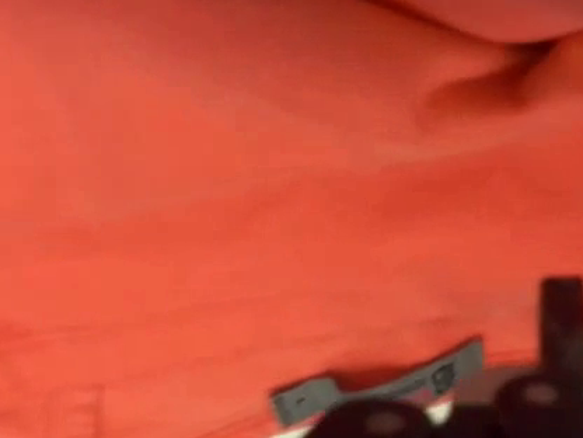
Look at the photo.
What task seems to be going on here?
Handling a piece of fabric or clothing

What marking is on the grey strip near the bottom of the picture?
A small dark printed mark

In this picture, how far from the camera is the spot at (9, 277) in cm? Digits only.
27.5

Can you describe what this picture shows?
A blurry close-up of orange-red fabric with folds and seams, with a grey label-like strip and dark gripper parts at the bottom.

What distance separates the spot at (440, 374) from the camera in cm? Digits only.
31.3

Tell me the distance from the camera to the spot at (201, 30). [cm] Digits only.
19.1

